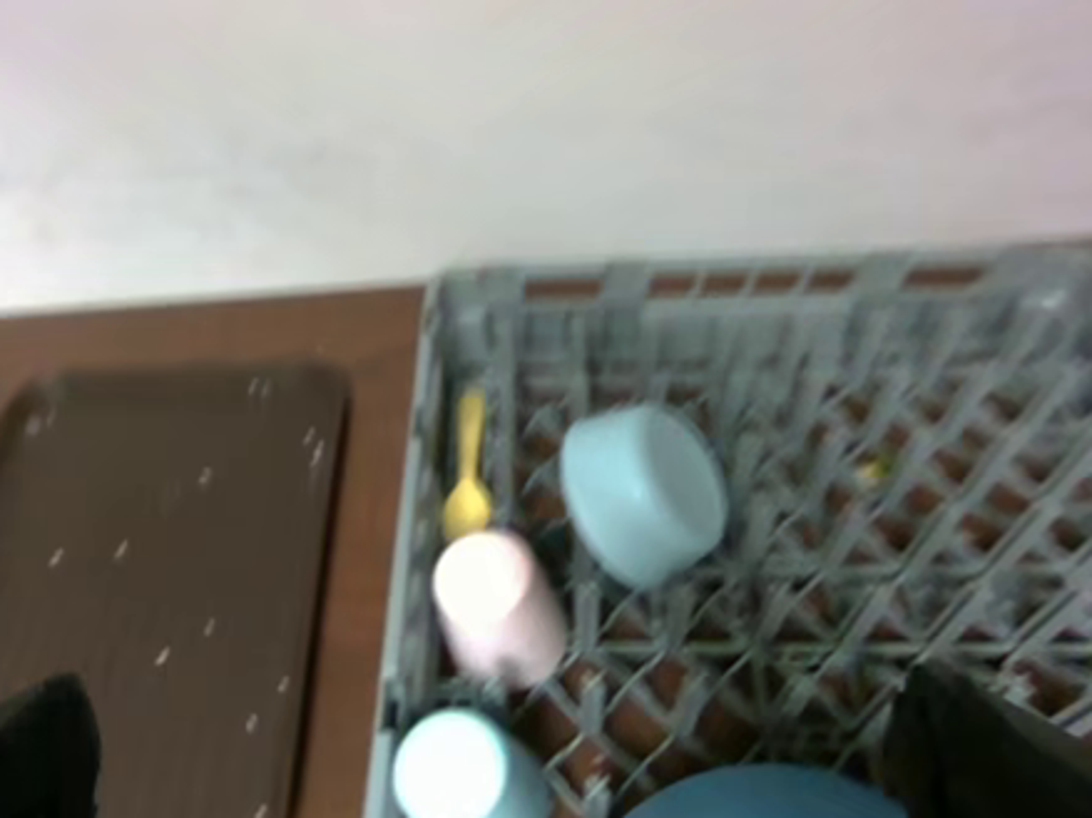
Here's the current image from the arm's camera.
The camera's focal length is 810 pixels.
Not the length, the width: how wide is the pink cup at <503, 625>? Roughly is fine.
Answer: About 6 centimetres.
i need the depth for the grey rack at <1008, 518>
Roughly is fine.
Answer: About 54 centimetres.
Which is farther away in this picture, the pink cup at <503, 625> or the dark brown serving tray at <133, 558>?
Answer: The dark brown serving tray.
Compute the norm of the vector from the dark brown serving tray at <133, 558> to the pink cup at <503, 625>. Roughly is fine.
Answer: About 31 centimetres.
